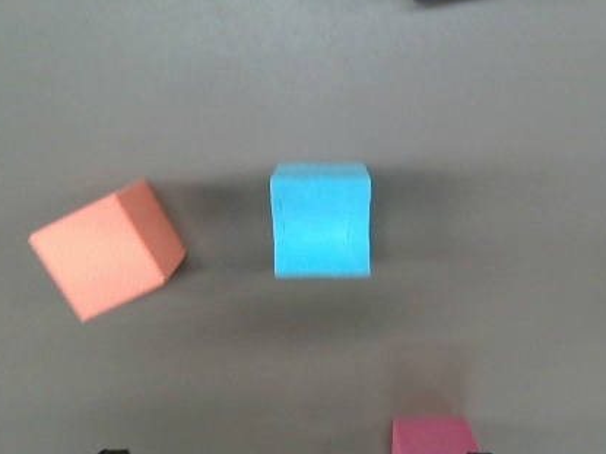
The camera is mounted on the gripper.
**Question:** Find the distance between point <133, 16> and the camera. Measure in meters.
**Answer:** 0.37m

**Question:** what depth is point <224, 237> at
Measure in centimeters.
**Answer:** 40cm

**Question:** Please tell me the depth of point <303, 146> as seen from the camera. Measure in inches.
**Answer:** 15in

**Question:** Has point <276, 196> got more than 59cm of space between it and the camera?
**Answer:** No

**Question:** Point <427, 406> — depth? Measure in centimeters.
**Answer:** 44cm

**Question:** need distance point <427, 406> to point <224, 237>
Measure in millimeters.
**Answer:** 207mm

